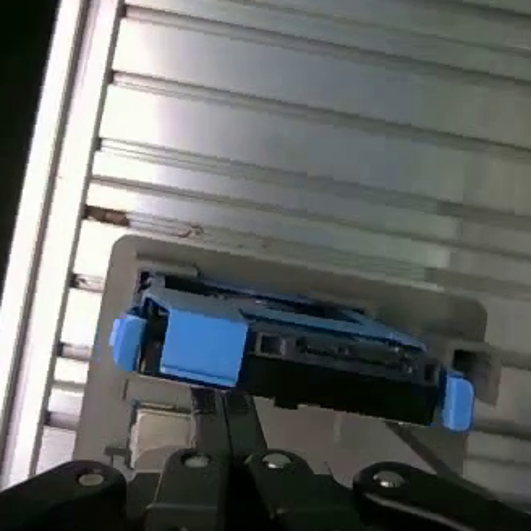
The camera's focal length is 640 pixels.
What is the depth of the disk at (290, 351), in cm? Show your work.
Real size ~ 11.6 cm
Edges: (118, 315), (473, 390)
Apparent size = sqrt((473 - 118)**2 + (390 - 315)**2) = 363 px
Distance from the camera = focal length * real size / apparent size = 640 * 11.6 / 363 = 20.5 cm
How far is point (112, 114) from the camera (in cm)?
37.2
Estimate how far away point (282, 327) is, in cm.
22.5
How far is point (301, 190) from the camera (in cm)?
37.4
